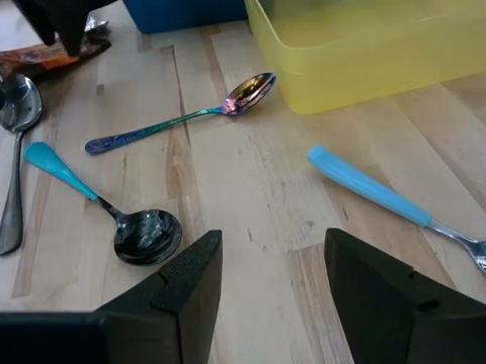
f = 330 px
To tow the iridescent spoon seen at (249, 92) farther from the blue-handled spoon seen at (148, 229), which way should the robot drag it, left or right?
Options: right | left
right

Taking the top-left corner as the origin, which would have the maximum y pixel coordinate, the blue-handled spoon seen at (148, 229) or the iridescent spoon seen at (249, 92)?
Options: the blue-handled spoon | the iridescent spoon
the blue-handled spoon

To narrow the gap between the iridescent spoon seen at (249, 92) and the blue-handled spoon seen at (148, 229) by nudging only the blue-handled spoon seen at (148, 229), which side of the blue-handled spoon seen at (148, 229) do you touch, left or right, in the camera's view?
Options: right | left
left

